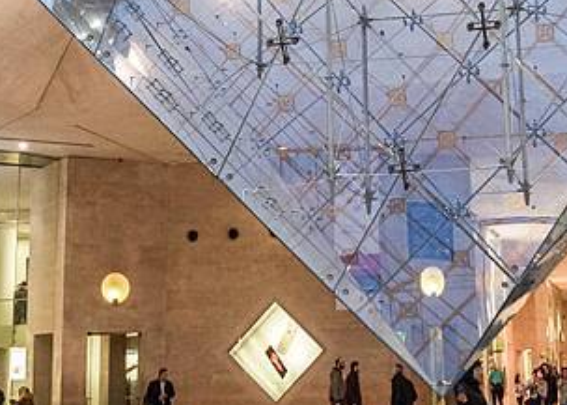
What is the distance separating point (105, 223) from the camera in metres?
17.4

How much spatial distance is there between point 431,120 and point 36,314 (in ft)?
34.5

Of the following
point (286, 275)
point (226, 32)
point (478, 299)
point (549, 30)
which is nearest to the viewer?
point (478, 299)

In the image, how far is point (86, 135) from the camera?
51.6 ft

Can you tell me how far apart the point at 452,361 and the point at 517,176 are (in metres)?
1.50

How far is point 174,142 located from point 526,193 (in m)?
9.01

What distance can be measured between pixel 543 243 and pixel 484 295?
21.2 inches

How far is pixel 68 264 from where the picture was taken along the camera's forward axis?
671 inches

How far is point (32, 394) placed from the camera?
17.3 m

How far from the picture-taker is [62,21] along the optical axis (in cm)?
1085

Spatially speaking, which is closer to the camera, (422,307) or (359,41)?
(422,307)

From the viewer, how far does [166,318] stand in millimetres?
17776

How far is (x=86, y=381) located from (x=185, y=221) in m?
2.79

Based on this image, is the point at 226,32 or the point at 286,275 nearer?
the point at 226,32

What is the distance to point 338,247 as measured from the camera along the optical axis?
8.14 m

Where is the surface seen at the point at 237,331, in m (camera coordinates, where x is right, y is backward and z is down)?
(-0.68, -17.50, 1.93)

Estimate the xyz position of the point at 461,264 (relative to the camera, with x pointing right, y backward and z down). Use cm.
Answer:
(114, -734, 40)

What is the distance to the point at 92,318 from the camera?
1709 cm

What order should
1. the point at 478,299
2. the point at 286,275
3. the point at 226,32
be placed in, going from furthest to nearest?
the point at 286,275 > the point at 226,32 > the point at 478,299

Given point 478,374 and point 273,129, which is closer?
point 273,129

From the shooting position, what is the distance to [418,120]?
28.0 ft

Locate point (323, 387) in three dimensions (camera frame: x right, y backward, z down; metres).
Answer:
(0.60, -17.15, 2.73)

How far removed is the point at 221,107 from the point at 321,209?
1.80 m
